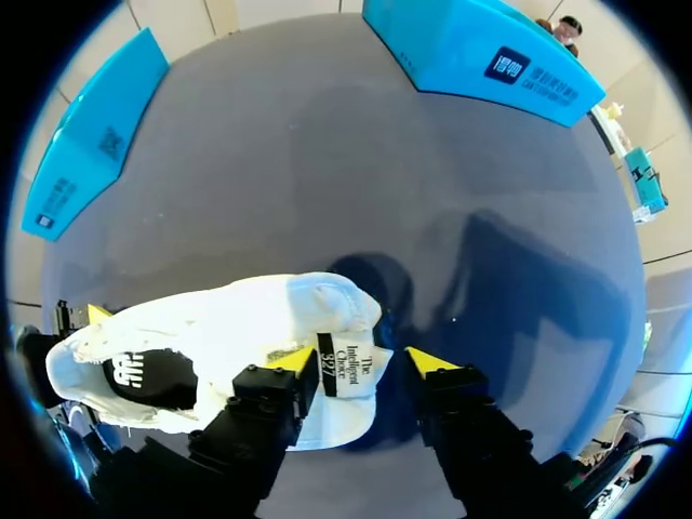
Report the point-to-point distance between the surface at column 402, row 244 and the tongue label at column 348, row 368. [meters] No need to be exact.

Roughly 0.10 meters

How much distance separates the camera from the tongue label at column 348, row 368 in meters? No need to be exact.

Roughly 0.10 meters

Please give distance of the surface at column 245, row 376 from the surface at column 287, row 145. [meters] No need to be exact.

Roughly 0.19 meters

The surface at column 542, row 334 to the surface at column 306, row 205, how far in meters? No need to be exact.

Roughly 0.26 meters

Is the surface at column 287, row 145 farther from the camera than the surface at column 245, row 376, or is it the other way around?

The surface at column 287, row 145

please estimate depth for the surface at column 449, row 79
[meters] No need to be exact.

Roughly 0.18 meters

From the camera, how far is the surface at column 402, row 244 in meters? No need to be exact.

Roughly 0.17 meters

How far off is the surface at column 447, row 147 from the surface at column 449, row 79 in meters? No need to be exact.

Roughly 0.10 meters

